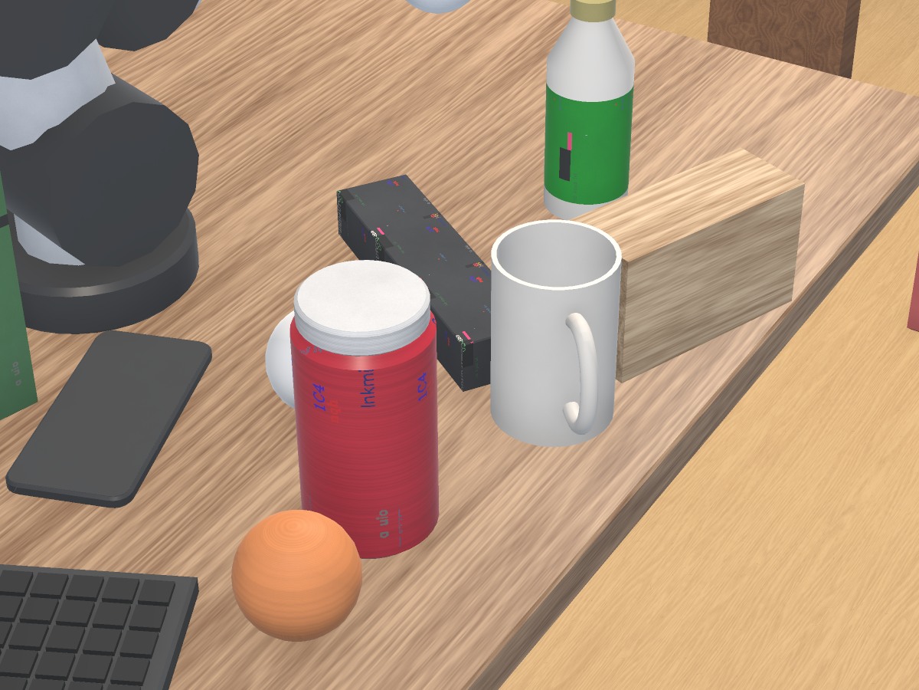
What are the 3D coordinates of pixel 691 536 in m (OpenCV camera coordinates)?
(0.262, 0.216, 2.179)

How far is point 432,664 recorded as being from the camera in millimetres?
980

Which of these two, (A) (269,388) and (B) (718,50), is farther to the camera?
(B) (718,50)

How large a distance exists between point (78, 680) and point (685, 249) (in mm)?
440

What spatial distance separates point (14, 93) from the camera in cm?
113.5

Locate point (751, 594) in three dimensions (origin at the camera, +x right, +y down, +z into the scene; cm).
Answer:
(31.8, 27.1, 210.0)

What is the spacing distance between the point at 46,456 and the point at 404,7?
0.635m

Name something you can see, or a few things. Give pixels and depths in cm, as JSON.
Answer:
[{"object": "box", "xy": [436, 257], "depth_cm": 122.5}, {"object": "mug", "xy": [554, 331], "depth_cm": 107.7}]

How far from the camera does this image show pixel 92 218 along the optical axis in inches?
46.38

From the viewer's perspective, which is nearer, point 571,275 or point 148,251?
point 571,275

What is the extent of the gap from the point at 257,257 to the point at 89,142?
0.176m

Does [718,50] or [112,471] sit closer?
[112,471]

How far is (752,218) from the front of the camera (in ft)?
3.867

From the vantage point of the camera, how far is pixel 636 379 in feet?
3.865

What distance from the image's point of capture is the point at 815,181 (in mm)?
1370

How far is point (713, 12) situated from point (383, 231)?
1833mm

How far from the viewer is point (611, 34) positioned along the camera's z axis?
1.262m

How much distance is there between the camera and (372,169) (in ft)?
4.551
